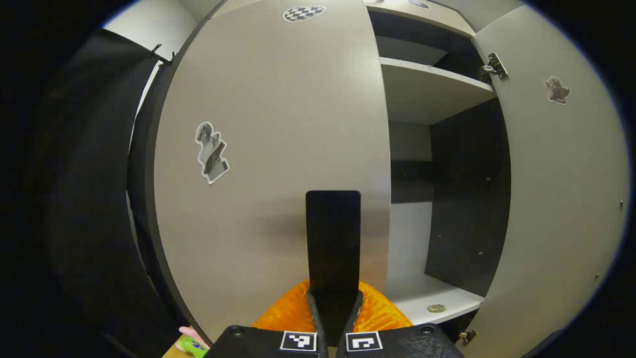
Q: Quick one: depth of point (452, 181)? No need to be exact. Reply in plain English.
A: Along the camera's viewing axis, point (452, 181) is 14 in out.
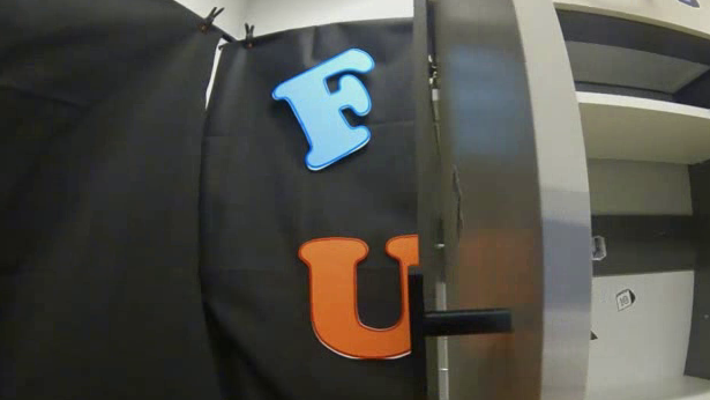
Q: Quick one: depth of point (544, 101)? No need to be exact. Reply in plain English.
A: Along the camera's viewing axis, point (544, 101) is 4 in out.
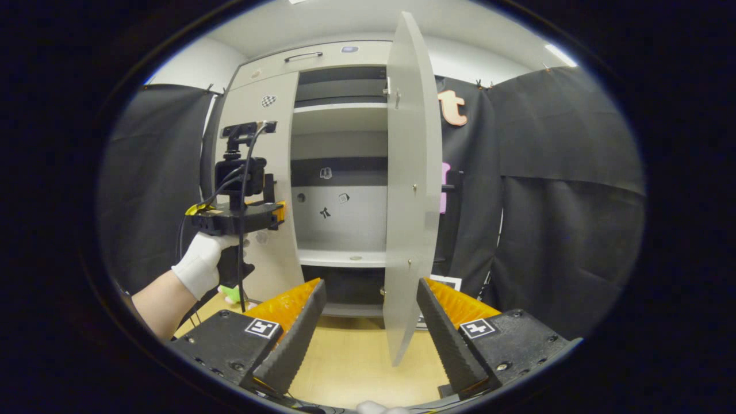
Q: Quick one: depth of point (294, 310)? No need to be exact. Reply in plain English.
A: Along the camera's viewing axis, point (294, 310) is 4 in out.
